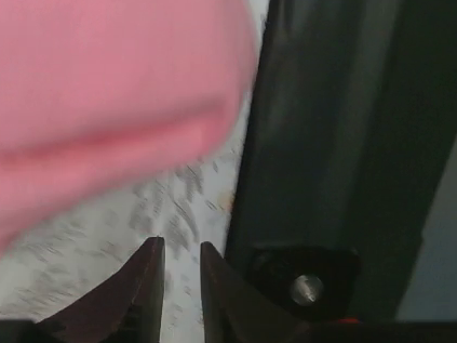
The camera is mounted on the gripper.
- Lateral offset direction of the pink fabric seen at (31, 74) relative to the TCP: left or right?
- left
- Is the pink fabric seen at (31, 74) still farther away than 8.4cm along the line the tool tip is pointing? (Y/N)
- N
